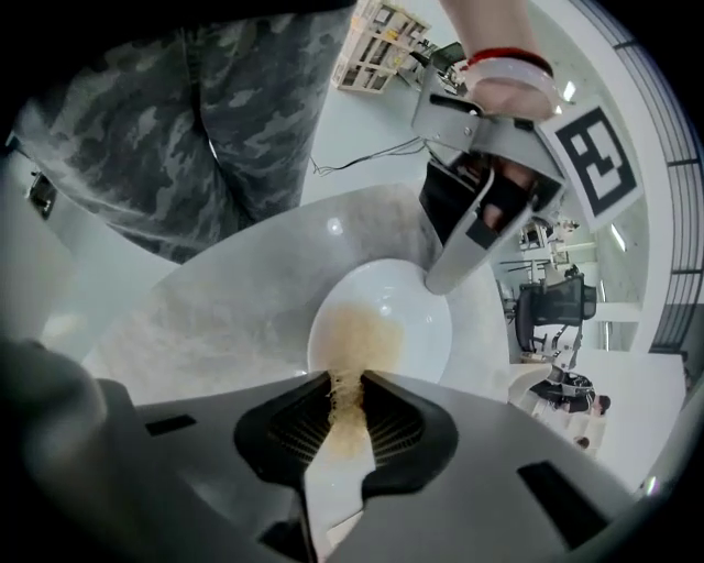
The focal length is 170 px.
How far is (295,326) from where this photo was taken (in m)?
0.120

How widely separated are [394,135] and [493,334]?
5.535 feet

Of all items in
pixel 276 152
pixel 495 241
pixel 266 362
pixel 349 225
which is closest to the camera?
pixel 495 241

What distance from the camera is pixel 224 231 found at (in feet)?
0.873

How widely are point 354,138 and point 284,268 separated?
1.427 meters

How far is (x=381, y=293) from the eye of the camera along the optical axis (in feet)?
0.465

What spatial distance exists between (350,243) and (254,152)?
18.3cm

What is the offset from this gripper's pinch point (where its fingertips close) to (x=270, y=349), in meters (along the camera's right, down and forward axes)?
(-0.054, -0.007, 0.006)

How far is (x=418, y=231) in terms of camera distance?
0.175 m

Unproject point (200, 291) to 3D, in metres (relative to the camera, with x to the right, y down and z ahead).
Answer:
(-0.109, 0.004, 0.095)

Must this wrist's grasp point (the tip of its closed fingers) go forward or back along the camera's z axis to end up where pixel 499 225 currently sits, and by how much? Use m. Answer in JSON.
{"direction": "back", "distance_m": 0.026}

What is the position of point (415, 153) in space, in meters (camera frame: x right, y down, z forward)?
(0.572, -1.219, 1.226)

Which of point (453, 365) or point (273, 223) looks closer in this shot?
point (273, 223)

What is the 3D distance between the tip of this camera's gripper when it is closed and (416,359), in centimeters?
9.0

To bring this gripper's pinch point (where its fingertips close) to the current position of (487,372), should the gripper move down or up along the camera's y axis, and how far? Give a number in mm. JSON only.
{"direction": "down", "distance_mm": 103}

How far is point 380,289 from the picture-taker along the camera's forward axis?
0.142 m

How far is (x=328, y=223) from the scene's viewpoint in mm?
133

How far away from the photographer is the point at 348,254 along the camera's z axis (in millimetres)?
138

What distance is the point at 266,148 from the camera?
16.2cm

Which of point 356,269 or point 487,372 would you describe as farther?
point 487,372

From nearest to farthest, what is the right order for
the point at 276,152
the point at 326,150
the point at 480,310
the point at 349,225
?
the point at 349,225, the point at 276,152, the point at 480,310, the point at 326,150

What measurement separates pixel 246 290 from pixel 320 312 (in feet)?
0.185

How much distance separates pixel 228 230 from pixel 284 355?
0.301 metres

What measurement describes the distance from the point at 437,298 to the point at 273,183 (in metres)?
0.298

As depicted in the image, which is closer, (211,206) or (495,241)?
(495,241)

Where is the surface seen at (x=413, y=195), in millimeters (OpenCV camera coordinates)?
(72, -109, 176)

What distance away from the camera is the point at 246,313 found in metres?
0.107
